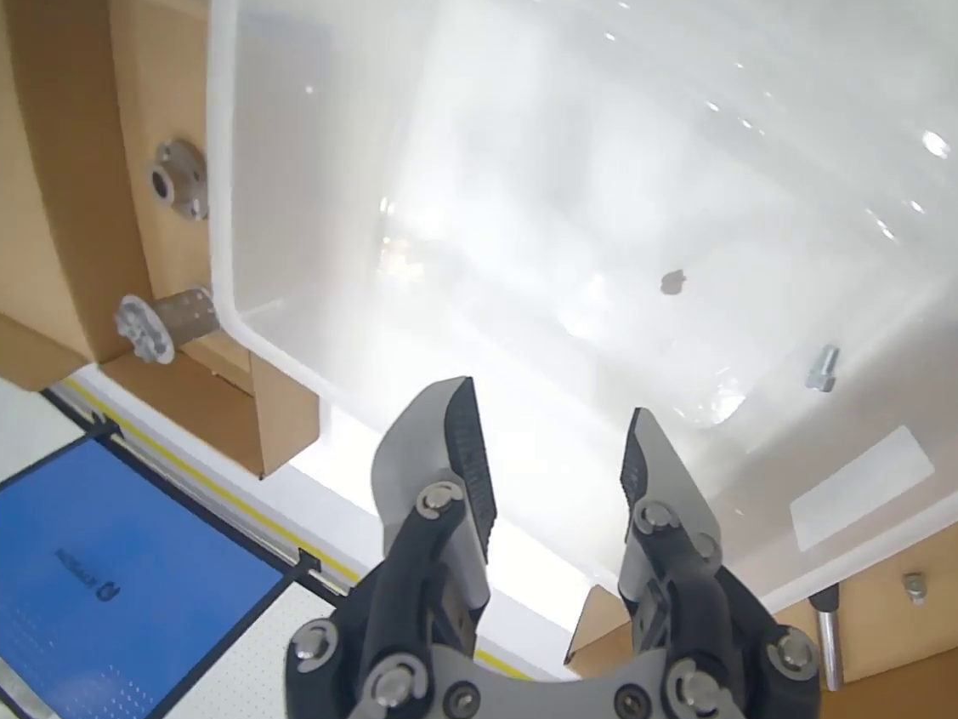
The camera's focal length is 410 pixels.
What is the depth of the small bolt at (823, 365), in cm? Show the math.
Actual size ~ 2.3 cm
Edges: (818, 390), (829, 345)
Size in pixels = sqrt((829 - 818)**2 + (390 - 345)**2) = 46 px
Distance = focal length * actual size / size in pixels = 410 * 2.3 / 46 = 20.5 cm
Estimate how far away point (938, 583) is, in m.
0.223
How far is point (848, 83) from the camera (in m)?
0.143
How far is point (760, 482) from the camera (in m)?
0.230
